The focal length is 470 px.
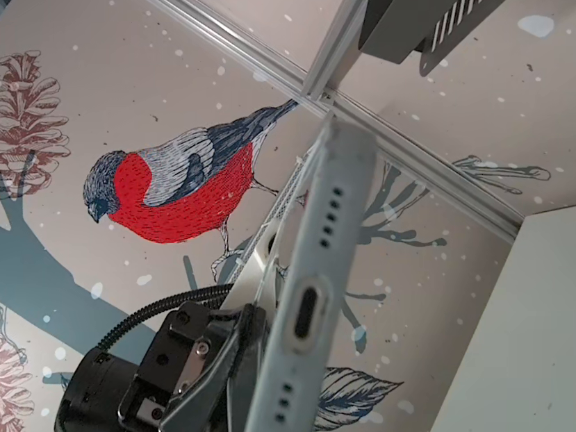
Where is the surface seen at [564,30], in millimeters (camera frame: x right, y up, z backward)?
(280, 179, -486)

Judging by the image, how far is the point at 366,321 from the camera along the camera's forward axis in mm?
814

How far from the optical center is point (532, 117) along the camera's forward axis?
0.62 meters

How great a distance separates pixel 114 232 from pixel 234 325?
599mm

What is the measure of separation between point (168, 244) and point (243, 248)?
125 mm

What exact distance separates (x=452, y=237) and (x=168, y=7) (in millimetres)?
634

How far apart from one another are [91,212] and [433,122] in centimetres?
57.1

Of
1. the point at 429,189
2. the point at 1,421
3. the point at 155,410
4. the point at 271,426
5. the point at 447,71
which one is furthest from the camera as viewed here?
the point at 429,189

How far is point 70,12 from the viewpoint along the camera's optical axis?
789mm

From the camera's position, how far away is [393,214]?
843 millimetres

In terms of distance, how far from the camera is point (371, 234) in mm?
833

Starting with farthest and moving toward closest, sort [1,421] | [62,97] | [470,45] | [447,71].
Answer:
[62,97], [1,421], [447,71], [470,45]

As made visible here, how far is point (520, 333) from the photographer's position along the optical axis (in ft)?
2.18

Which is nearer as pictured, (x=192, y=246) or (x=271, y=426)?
(x=271, y=426)

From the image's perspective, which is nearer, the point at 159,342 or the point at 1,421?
the point at 159,342

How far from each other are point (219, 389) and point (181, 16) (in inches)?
28.77

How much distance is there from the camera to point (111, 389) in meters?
0.31

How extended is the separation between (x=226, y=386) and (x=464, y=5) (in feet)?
0.96

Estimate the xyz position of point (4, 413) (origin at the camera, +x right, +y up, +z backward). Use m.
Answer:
(-0.435, -0.281, -0.706)

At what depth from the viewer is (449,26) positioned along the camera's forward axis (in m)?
0.36

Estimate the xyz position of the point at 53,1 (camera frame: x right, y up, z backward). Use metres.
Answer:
(-0.418, 0.357, -0.786)

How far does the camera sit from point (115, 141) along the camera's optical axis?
77.9cm
